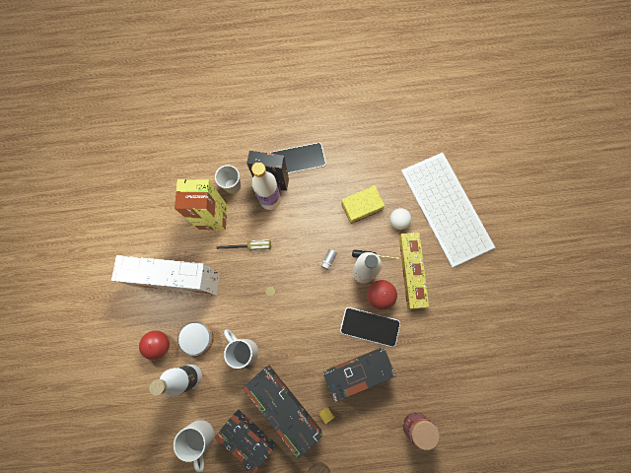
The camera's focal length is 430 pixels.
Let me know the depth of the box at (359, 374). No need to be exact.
Roughly 1006mm.
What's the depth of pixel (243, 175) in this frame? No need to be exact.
Roughly 1217mm.
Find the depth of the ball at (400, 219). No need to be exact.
Roughly 1126mm.
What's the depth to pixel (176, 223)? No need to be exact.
Roughly 1189mm.
